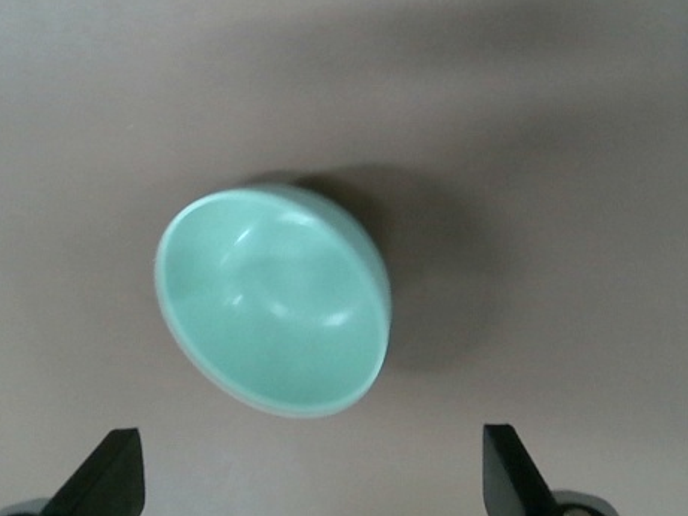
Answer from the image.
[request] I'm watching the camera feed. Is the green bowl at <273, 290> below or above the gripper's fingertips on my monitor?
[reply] above
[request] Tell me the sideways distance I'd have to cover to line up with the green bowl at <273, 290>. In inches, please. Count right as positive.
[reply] -1.4
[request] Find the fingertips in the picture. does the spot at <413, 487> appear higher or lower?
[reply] lower
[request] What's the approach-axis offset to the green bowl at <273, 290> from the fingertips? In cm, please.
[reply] 19.0
